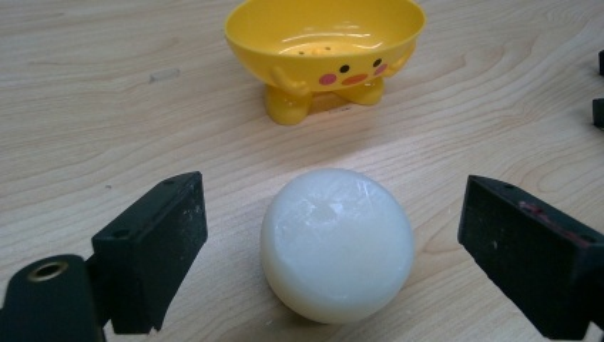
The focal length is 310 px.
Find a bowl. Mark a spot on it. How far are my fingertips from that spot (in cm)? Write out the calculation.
Where the fingertips would meet: at (328, 191), depth ≈ 11.4 cm
Bowl: at (325, 44), depth ≈ 21.7 cm
Forward = object depth - fingertip depth = 21.7 - 11.4 = 10.3 cm
Right of the fingertips ≈ 0.7 cm
Down from the fingertips ≈ -9.6 cm
Straight-line distance = √(forward² + right² + down²) = √(10.3² + 0.7² + (-9.6)²) = 14.1 cm
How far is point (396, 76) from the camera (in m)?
0.248
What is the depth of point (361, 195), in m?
0.133
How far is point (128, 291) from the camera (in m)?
0.063
